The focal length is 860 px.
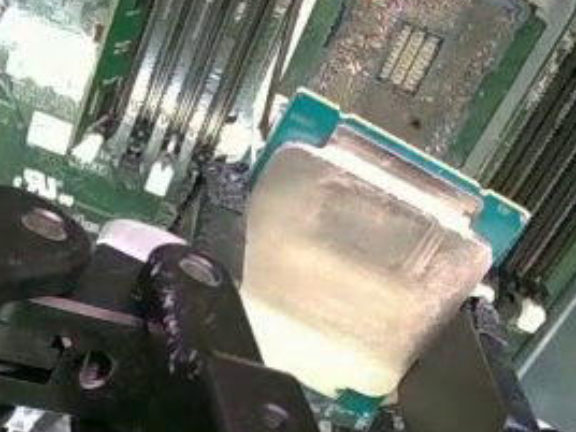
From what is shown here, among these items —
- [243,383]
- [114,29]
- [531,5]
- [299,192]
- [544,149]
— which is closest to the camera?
[243,383]

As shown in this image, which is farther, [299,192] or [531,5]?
[531,5]

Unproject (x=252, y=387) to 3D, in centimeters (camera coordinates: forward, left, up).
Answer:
(8.8, 0.4, -1.8)

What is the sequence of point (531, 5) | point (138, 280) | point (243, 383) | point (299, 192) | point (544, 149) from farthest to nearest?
point (544, 149)
point (531, 5)
point (299, 192)
point (138, 280)
point (243, 383)

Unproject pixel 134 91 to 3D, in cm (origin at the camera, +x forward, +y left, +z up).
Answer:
(26.8, 4.7, 3.8)

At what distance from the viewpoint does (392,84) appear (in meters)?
0.270

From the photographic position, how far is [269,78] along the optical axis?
0.270 m

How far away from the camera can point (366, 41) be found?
0.264m

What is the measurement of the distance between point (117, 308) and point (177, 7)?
166 mm

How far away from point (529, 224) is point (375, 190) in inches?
6.24

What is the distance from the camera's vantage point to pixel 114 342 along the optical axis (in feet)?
0.344

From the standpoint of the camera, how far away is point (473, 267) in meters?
0.151

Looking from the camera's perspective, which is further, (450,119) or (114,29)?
(450,119)

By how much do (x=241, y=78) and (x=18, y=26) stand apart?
69 mm

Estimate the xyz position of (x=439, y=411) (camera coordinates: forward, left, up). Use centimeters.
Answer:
(13.9, -2.5, -3.3)

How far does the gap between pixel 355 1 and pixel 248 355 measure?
0.180m

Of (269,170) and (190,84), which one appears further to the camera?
(190,84)

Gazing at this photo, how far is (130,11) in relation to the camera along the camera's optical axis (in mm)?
242

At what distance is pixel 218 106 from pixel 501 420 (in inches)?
6.77

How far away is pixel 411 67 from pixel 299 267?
5.30 inches

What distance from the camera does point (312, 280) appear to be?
0.149 metres

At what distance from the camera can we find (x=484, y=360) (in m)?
0.136

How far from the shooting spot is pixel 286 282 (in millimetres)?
149
